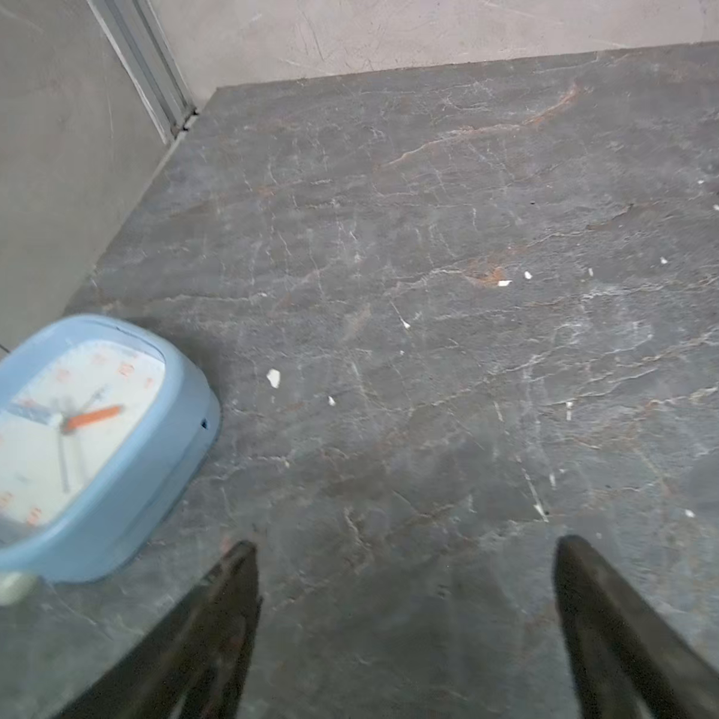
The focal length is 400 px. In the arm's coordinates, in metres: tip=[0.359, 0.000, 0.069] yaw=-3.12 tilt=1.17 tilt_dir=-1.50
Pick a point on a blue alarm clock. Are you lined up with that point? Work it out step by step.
Blue alarm clock: pixel (53, 441)
Where the gripper would land, going straight down: (427, 611)
Error right in the picture ~ -0.147 m
Error up in the picture ~ 0.053 m
Picture right, in the arm's axes = (cos(yaw), sin(yaw)) = (cos(-3.12), sin(-3.12)) = (-1.000, -0.022)
Picture up, in the arm's axes = (-sin(yaw), cos(yaw)) = (0.022, -1.000)
Move = error right * picture right + error up * picture up = -0.147 * (-1.000, -0.022) + 0.053 * (0.022, -1.000) = (0.148, -0.050) m
Target = tip + move = (0.359, 0.000) + (0.148, -0.050) = (0.507, -0.050) m
Distance to move = sqrt(0.148**2 + (-0.050)**2) = 0.156 m
Lined up (within 0.02 m)? 0.156 >= 0.02, so no
